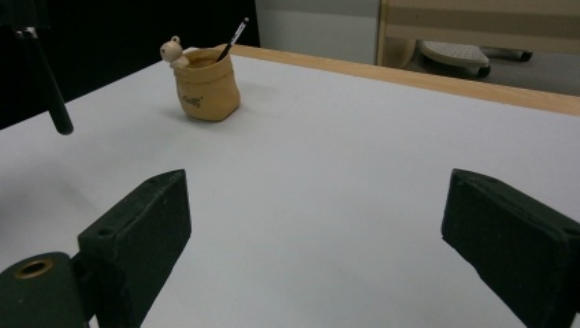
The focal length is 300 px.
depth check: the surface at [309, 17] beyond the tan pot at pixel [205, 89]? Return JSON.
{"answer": true}
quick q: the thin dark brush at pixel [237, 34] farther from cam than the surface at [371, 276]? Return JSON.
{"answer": true}
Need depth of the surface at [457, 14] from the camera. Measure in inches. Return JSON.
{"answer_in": 48.2}
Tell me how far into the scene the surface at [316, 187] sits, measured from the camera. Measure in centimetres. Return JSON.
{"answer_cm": 29.0}
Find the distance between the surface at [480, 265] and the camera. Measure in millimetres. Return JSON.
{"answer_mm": 83}
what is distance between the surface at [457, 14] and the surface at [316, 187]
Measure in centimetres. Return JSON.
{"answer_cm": 132.0}
